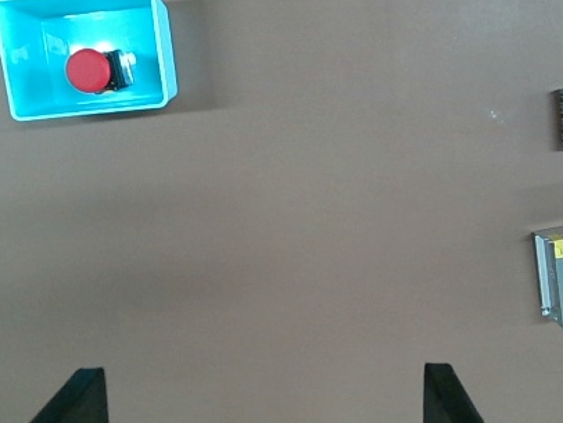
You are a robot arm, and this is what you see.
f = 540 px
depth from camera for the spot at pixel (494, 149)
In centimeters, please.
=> It's roughly 54.9 cm from the lens.
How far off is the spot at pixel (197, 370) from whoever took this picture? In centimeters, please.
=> Approximately 62.3 cm.
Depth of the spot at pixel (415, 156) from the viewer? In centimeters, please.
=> Close to 55.5 cm.
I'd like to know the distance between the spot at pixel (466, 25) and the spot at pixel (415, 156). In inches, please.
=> They're about 5.5 in apart.
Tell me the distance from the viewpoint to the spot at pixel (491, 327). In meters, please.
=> 0.597 m or so.
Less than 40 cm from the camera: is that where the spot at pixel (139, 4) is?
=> No
